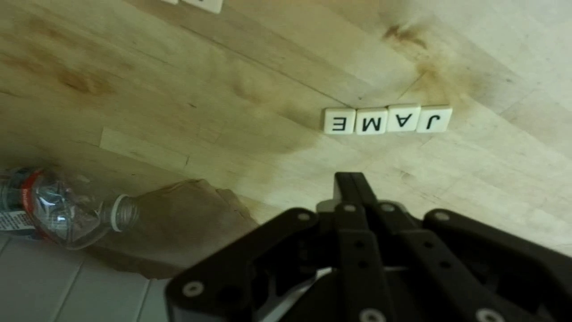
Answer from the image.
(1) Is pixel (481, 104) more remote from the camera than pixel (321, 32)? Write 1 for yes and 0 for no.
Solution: 1
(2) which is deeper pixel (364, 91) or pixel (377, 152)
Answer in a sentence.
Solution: Pixel (377, 152) lies farther out.
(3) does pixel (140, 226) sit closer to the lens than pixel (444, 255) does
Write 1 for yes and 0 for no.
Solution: 0
